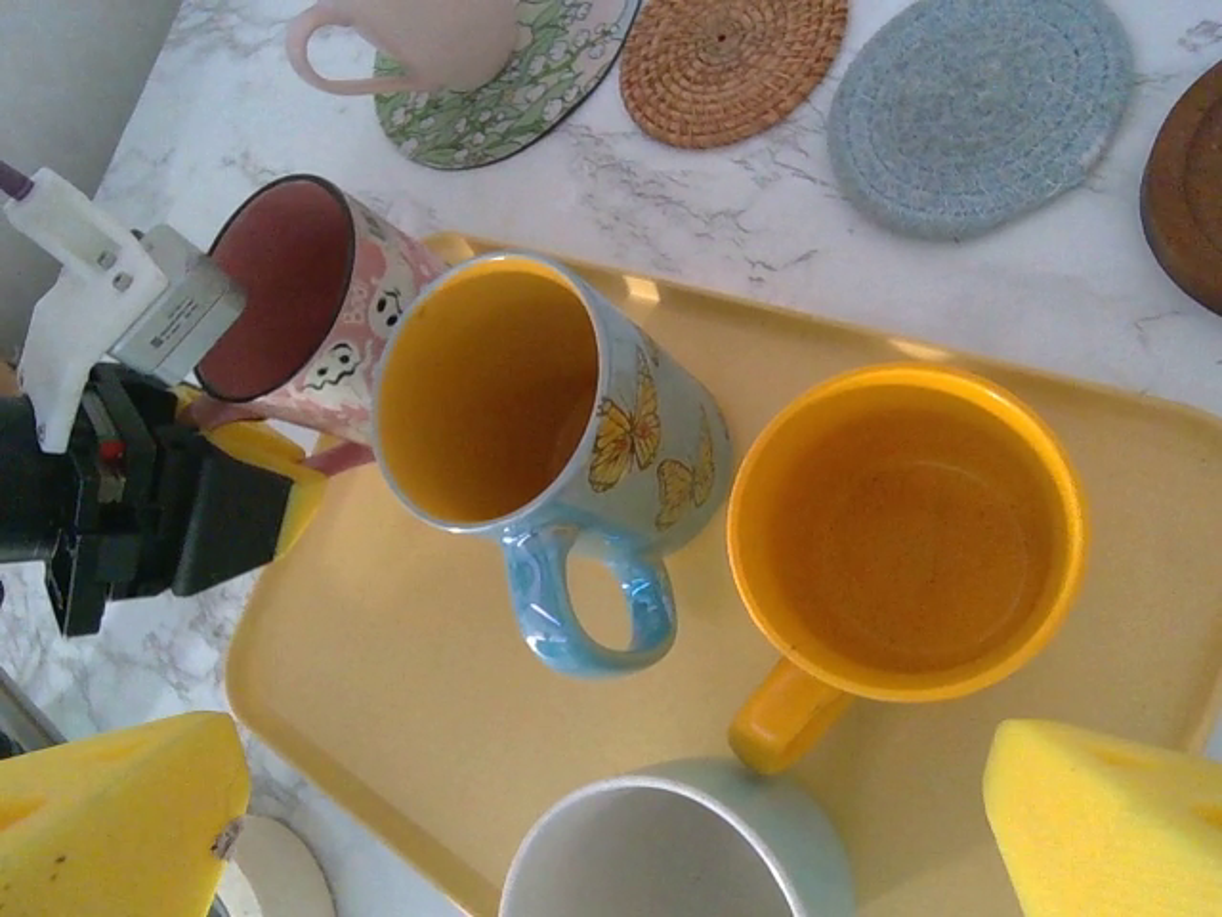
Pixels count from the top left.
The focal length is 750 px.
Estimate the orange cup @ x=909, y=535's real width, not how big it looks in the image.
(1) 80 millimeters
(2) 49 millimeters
1
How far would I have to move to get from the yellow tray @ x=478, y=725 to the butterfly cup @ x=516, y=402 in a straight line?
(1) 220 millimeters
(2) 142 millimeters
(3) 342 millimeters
2
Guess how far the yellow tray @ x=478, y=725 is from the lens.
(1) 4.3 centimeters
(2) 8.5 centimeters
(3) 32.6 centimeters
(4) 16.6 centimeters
3
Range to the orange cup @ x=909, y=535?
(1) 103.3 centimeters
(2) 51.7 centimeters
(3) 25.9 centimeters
3
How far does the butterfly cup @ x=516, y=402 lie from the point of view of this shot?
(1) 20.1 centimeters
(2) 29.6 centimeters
2
